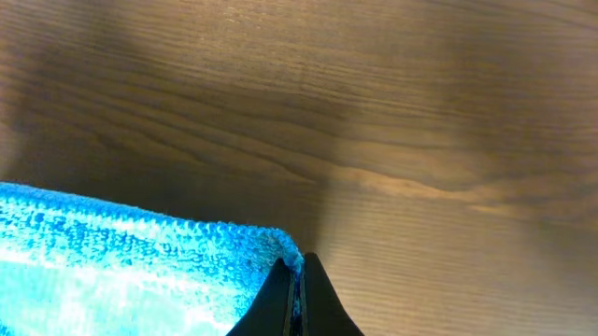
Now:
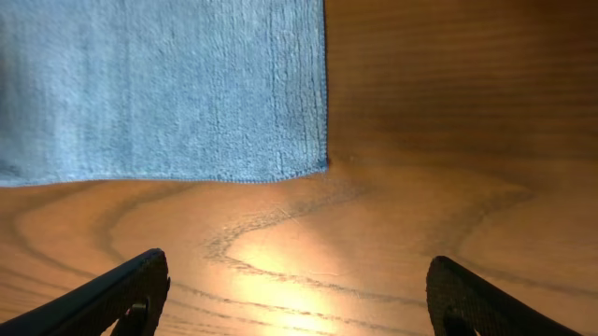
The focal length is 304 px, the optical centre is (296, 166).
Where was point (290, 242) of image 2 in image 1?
out of view
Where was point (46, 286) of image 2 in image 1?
out of view
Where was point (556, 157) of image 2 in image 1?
out of view
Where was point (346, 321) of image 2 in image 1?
out of view
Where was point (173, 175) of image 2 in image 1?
out of view
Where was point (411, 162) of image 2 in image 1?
out of view
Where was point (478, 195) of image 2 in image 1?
out of view
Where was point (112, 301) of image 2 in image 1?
on the gripper
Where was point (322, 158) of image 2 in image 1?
out of view
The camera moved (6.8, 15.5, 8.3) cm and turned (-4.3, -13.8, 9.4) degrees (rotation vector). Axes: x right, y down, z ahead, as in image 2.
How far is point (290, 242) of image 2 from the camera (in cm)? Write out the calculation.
Same point in image 1: out of view, so can't triangulate
Estimated depth ~ 18.8 cm
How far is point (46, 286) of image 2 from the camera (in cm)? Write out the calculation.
Same point in image 1: out of view, so can't triangulate
Estimated depth ~ 23.7 cm
